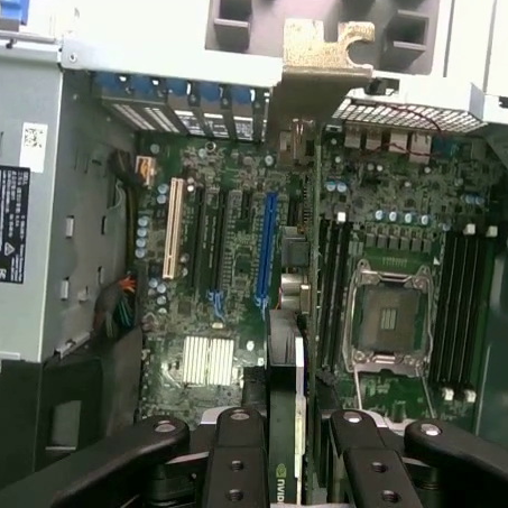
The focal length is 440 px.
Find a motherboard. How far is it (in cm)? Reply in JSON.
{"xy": [404, 233], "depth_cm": 39.5}
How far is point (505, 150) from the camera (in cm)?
32.9
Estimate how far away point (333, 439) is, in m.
0.100
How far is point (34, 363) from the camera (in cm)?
24.6
